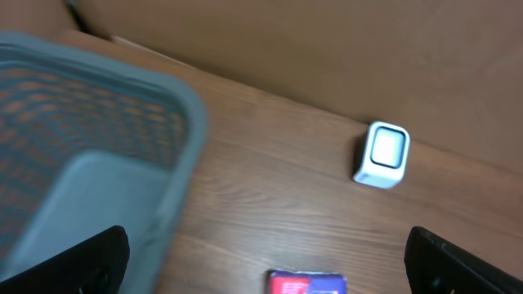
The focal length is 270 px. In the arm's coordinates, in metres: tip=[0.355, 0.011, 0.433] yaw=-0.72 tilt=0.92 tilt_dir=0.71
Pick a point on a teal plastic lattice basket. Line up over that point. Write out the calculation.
Teal plastic lattice basket: at (104, 119)
Going straight down, the gripper lands at: (218, 268)
Offset right in the picture ≈ -0.194 m
Offset up in the picture ≈ 0.202 m
Picture right, in the arm's axes = (cos(yaw), sin(yaw)) = (cos(-0.72), sin(-0.72)) = (0.752, -0.659)
Picture up, in the arm's axes = (-sin(yaw), cos(yaw)) = (0.659, 0.752)
Move = offset right × picture right + offset up × picture up = -0.194 × (0.752, -0.659) + 0.202 × (0.659, 0.752) = (-0.013, 0.280) m
Target = tip + move = (0.355, 0.011) + (-0.013, 0.280) = (0.342, 0.291) m
Distance to move = √((-0.013)² + 0.280²) = 0.280 m
Lined up before the move (within 0.02 m)? 0.280 ≥ 0.02, so no
